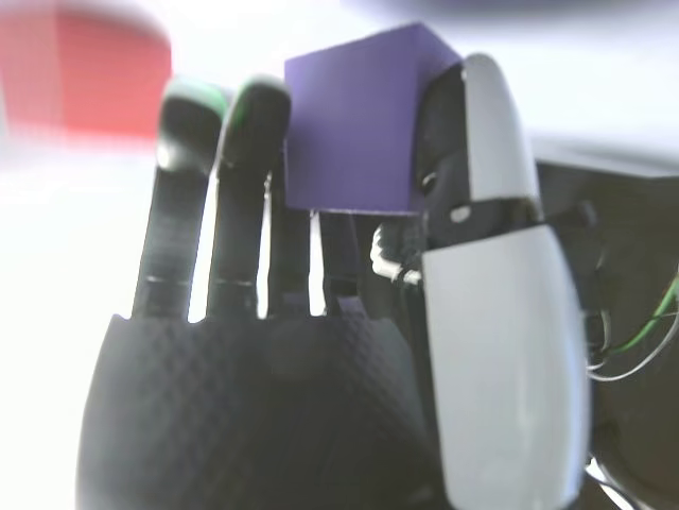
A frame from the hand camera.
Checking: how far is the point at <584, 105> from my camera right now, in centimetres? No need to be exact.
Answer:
21
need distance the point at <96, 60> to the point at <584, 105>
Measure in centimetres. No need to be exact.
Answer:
28
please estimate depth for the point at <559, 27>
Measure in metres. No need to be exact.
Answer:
0.11
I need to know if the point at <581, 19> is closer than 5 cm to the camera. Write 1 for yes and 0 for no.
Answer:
0
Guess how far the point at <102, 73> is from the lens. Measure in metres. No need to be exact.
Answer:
0.16
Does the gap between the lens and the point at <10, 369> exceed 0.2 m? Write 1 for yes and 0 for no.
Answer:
1
